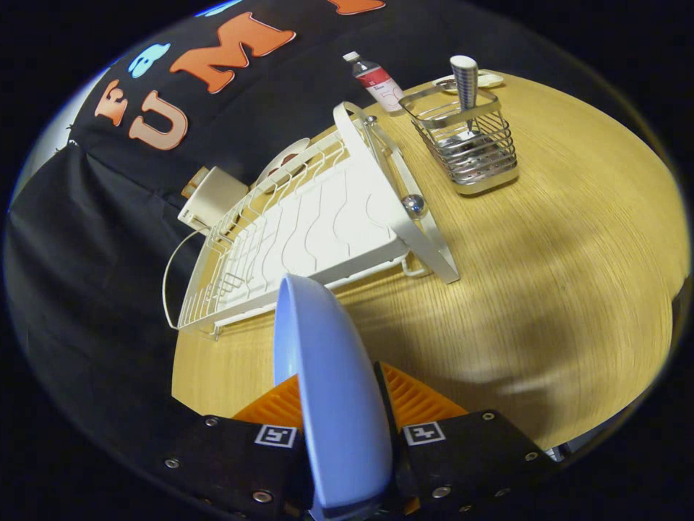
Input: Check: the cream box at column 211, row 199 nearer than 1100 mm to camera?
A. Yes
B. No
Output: A
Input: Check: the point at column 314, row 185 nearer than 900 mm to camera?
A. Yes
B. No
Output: A
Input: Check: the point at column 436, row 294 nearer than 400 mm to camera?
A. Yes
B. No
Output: A
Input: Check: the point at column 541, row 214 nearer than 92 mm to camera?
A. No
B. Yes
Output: A
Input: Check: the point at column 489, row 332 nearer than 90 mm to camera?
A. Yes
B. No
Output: B
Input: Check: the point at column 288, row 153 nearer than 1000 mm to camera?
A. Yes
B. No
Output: A
